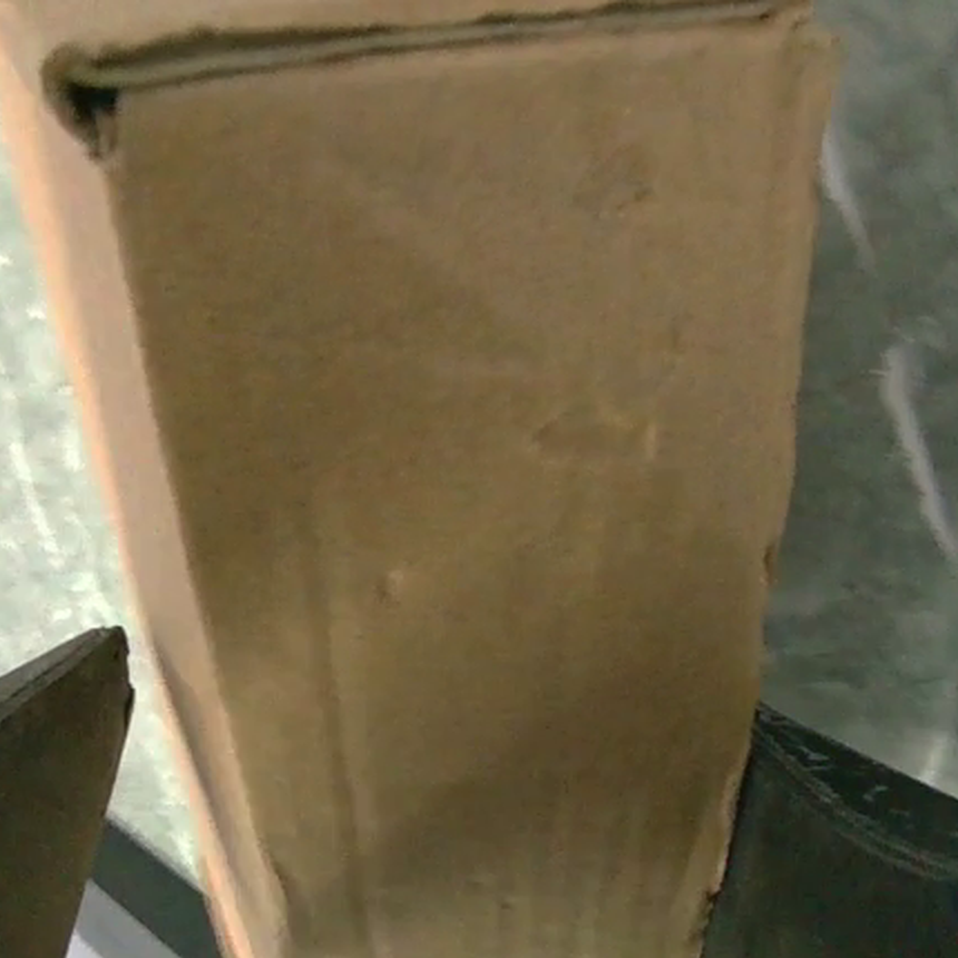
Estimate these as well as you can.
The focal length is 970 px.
[request] how far sideways is the cardboard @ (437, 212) from the tool tip
(in mm)
[reply] Right by 8 mm.
